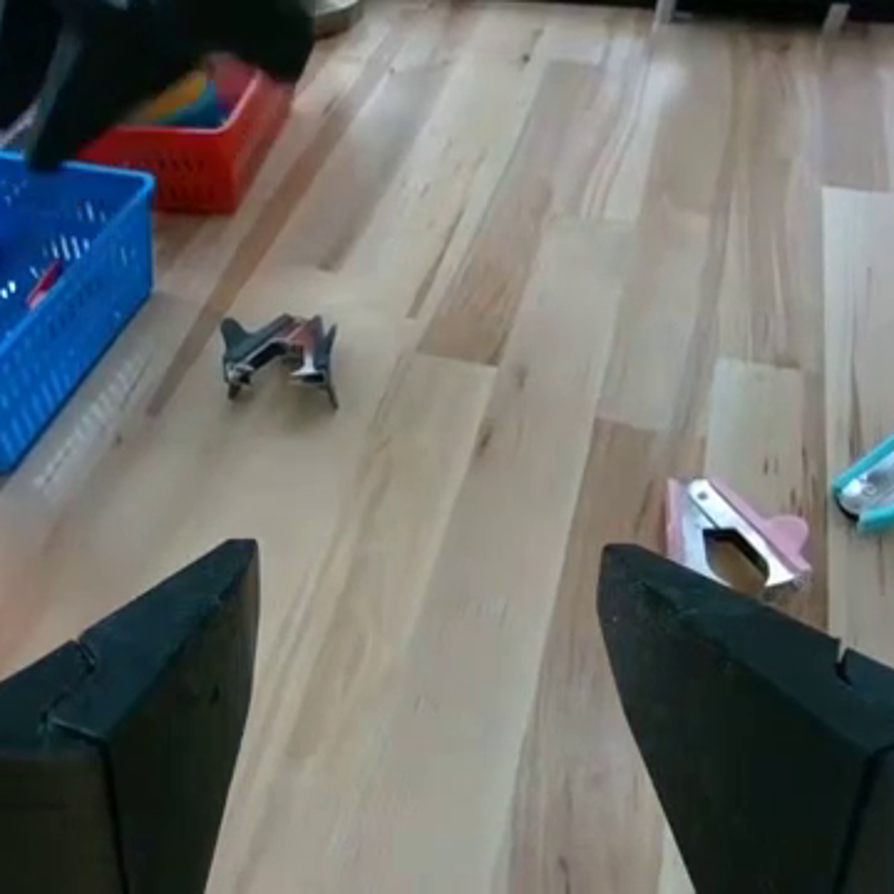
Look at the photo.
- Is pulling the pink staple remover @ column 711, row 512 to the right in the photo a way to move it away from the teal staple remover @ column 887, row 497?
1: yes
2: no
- 2
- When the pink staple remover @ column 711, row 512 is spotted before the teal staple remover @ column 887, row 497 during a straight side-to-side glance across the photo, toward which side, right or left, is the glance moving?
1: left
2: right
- 2
